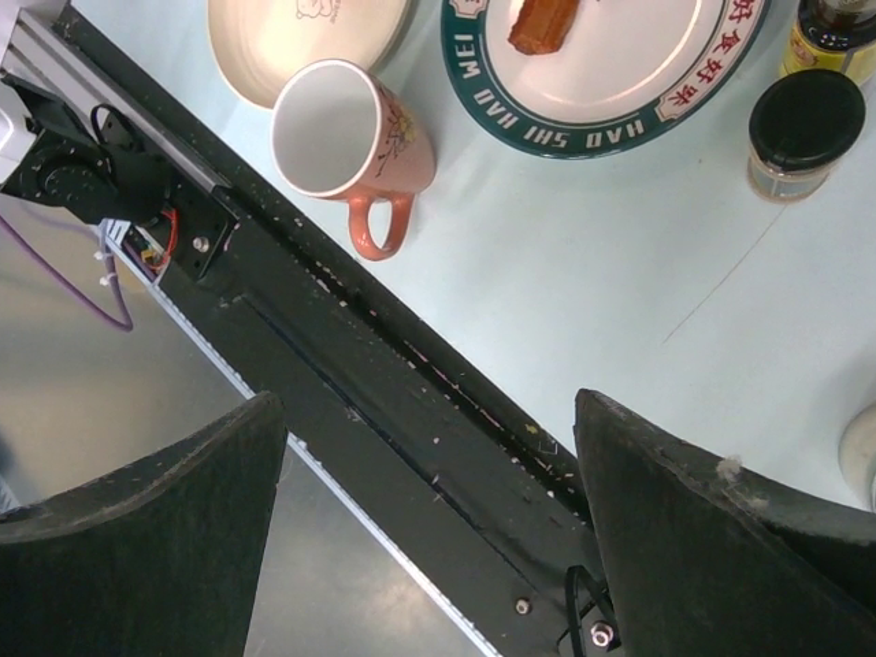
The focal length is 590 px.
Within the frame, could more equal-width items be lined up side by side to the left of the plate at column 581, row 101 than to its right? yes
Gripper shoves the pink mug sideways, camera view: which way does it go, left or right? left
